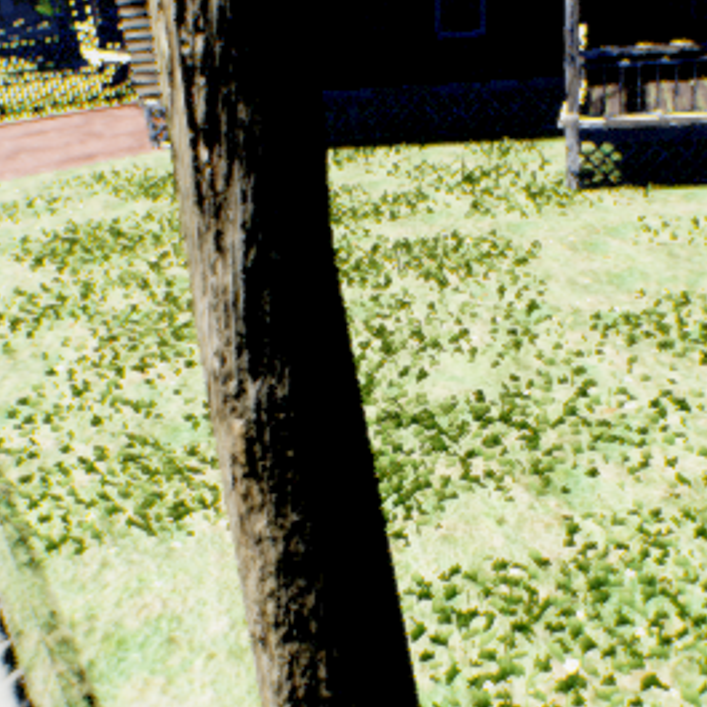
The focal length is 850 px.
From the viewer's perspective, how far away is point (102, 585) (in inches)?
228

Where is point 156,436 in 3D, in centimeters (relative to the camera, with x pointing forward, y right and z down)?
(767, -174, 77)

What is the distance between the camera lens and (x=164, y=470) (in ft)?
22.9

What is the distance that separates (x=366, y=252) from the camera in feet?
38.2

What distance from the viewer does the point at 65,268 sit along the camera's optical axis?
41.6 feet

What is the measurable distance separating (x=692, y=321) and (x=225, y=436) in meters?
6.85

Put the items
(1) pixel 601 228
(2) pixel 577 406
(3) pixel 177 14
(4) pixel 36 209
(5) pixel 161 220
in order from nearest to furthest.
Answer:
(3) pixel 177 14 < (2) pixel 577 406 < (1) pixel 601 228 < (5) pixel 161 220 < (4) pixel 36 209

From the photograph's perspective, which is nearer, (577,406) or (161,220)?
(577,406)

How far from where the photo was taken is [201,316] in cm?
291

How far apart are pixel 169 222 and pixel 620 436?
9.72m

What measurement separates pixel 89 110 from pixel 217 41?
28.6 metres

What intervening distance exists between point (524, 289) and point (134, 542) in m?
5.62

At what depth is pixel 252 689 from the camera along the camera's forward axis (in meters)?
4.73

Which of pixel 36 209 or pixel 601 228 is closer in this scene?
pixel 601 228

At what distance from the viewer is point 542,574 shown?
17.3 feet

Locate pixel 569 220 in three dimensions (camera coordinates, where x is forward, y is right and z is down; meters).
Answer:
(12.36, 3.15, -1.88)

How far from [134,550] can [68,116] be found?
25.0 meters

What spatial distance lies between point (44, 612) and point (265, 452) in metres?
3.32

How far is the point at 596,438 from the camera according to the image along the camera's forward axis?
263 inches

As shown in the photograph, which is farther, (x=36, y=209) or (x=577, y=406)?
(x=36, y=209)

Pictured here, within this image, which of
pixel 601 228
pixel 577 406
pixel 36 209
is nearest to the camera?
pixel 577 406

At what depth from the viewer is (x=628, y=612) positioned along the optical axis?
4.75 meters

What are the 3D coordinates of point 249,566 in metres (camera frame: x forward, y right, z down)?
(3.25, -0.39, 0.83)
